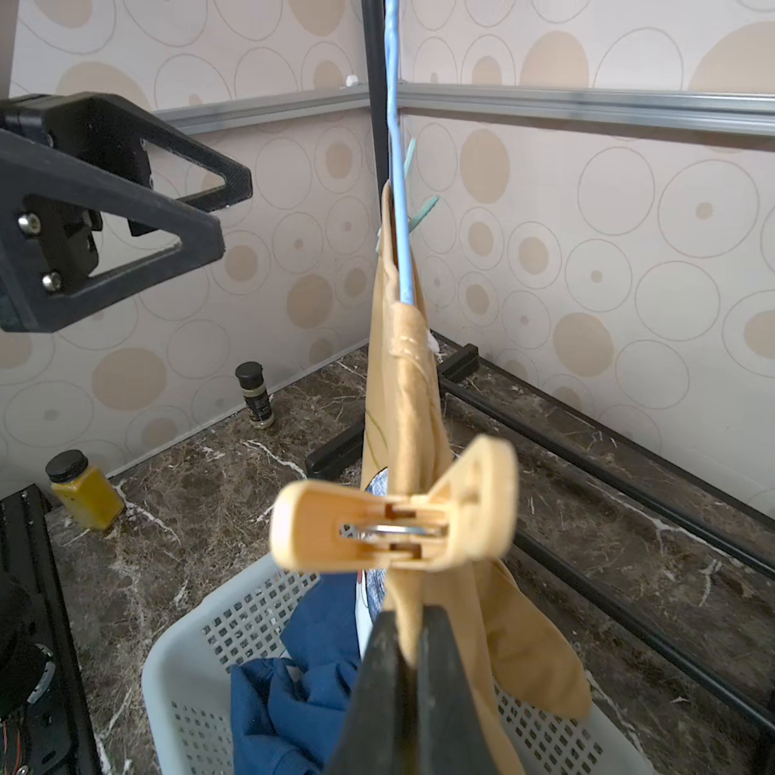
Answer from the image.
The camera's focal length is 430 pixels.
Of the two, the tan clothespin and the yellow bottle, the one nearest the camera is the tan clothespin.
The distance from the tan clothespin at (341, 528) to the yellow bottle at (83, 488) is 63.6 centimeters.
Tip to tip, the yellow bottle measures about 11.1 centimeters.
